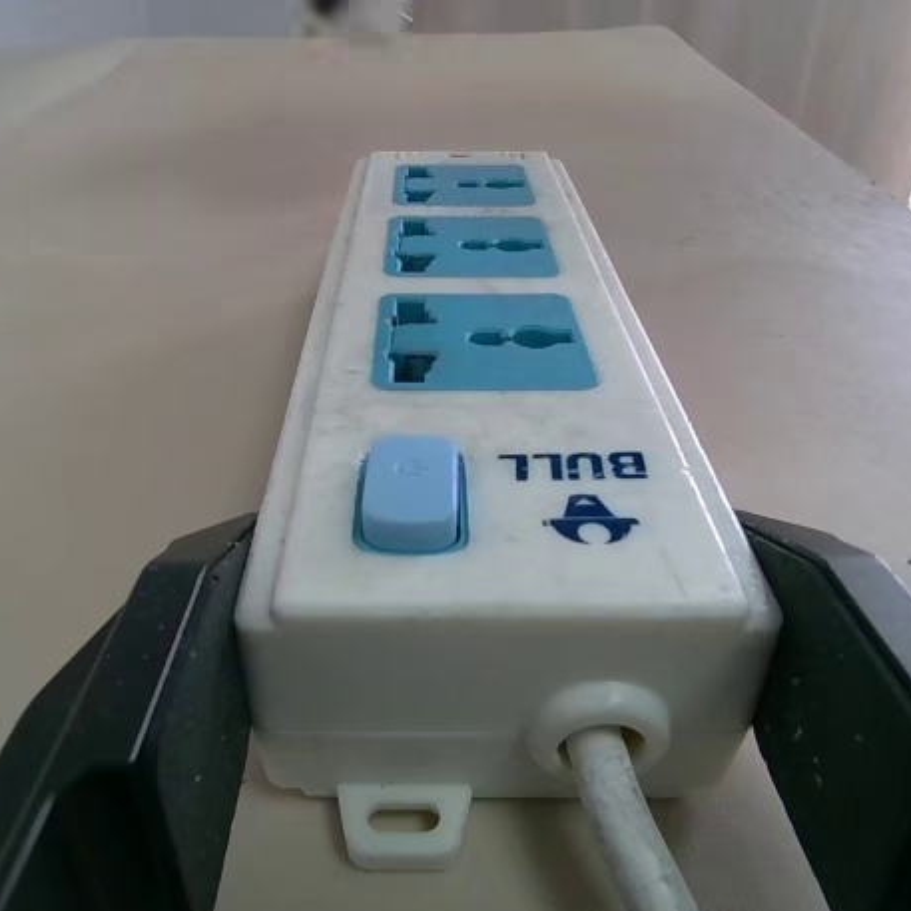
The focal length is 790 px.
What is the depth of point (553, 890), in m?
0.092
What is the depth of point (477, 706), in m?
0.088
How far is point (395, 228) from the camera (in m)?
0.177
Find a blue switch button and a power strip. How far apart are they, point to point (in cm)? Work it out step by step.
Blue switch button: at (409, 479), depth ≈ 9.3 cm
Power strip: at (503, 567), depth ≈ 8.5 cm
Gap in the image plane ≈ 1.4 cm
Depth gap = 9.3 - 8.5 = 0.8 cm
Distance = √(gap in the image plane² + depth gap²) = √(1.4² + 0.8²) = 1.6 cm
